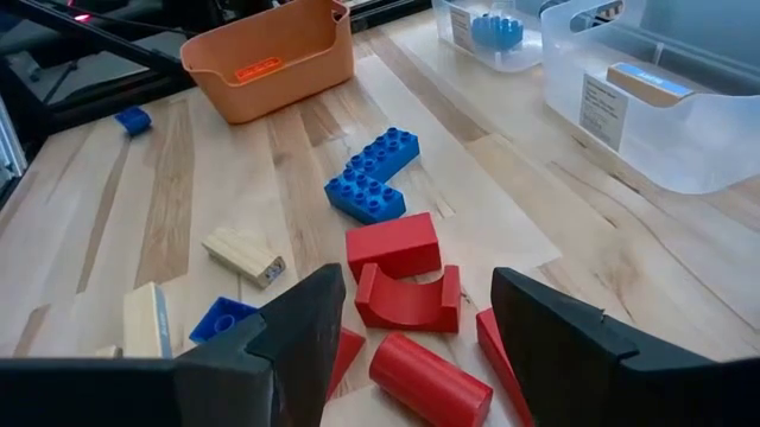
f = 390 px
Input: does the red cylinder fall within 7 cm of gripper tips
Output: no
Input: How far is the red arch-shaped block displaced vertically from the end effector's aim, in the end effector frame (centimetres)? Just the number. Use signs: + is up.
Output: -7.9
Input: How far ahead of the fingertips, along the approach axis, is the red arch-shaped block (centimetres)? Just the number.
Output: 11.6
Input: Give the horizontal offset in the image from the fingertips to the red rectangular brick. (in centimetres) Just the number. Count right as positive.
Output: -0.7
